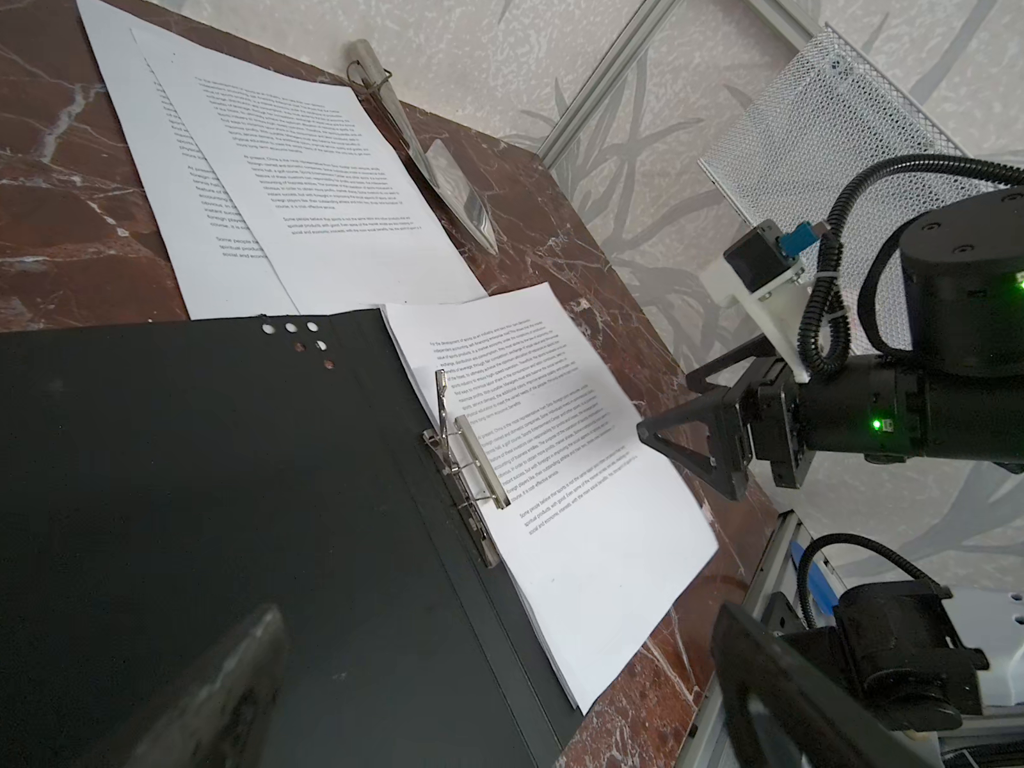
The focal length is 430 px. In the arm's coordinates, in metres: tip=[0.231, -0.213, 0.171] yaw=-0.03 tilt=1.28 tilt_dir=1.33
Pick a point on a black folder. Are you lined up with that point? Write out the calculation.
Black folder: at (151, 498)
Spot straight below the gripper: (283, 722)
Gap right in the picture ≈ -0.084 m
Gap up in the picture ≈ 0.074 m
Picture right, in the arm's axes = (cos(yaw), sin(yaw)) = (cos(-0.03), sin(-0.03)) = (1.000, -0.030)
Picture up, in the arm's axes = (-sin(yaw), cos(yaw)) = (0.030, 1.000)
Move = gap right × picture right + gap up × picture up = -0.084 × (1.000, -0.030) + 0.074 × (0.030, 1.000) = (-0.082, 0.077) m
Target = tip + move = (0.231, -0.213) + (-0.082, 0.077) = (0.149, -0.136) m
Distance to move = √((-0.082)² + 0.077²) = 0.112 m
Lined up (within 0.02 m)? 0.112 ≥ 0.02, so no
